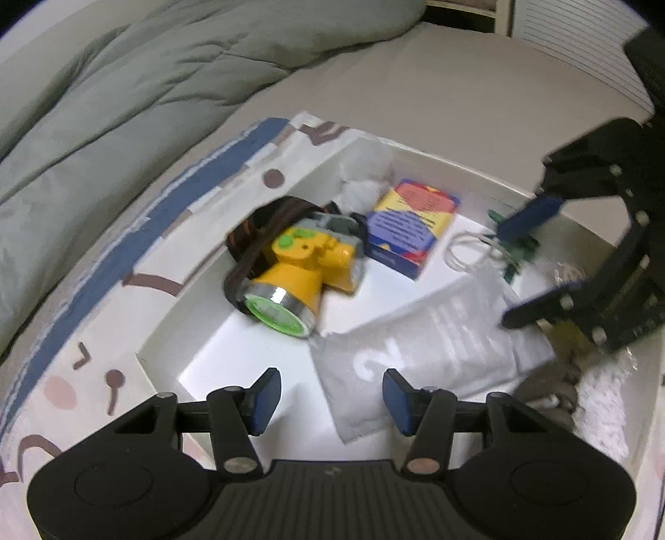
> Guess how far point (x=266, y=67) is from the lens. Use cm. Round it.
44 cm
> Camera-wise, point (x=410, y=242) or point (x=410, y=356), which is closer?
Point (x=410, y=356)
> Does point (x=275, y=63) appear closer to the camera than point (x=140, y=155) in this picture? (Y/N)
N
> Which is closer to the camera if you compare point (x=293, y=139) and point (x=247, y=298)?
Point (x=247, y=298)
